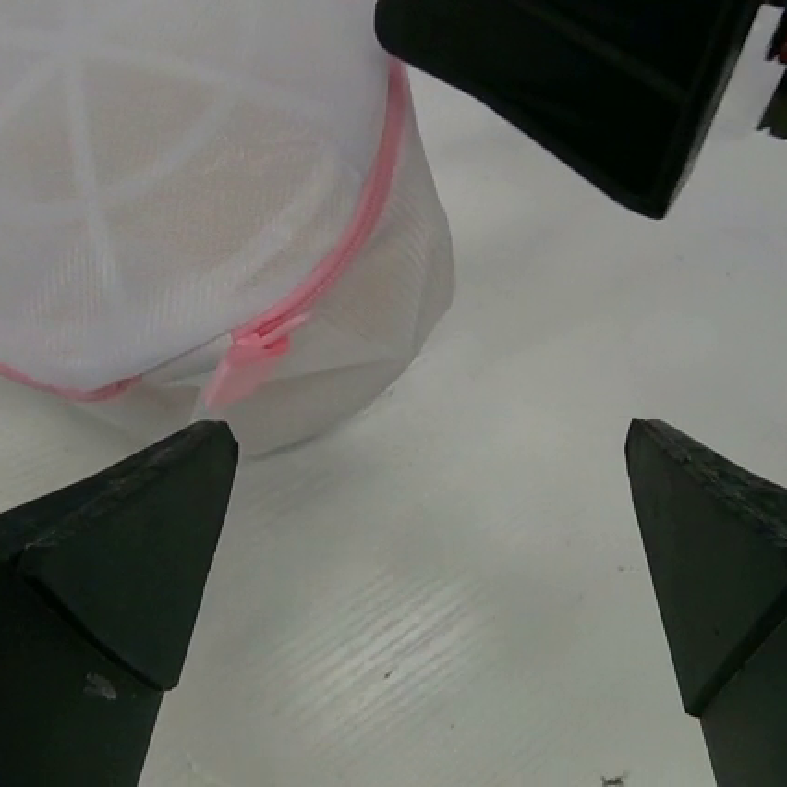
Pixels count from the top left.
Is the target, the laundry bag @ x=150, y=194, left or right of where the fingers are?
A) left B) right
=> A) left
Tell me how much farther the gripper must advance to line up with the laundry bag @ x=150, y=194.
A) 8.4 cm B) 5.1 cm
=> B) 5.1 cm
